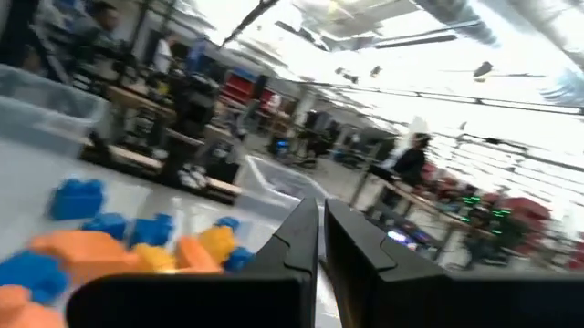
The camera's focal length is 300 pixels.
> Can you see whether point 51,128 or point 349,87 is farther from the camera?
point 349,87
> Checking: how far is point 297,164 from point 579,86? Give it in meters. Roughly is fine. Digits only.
3.7
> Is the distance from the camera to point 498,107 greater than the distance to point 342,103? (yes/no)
no
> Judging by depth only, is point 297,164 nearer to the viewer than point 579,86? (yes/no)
no
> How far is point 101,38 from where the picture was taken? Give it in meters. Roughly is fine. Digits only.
3.2
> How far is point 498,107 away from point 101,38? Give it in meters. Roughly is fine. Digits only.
4.9
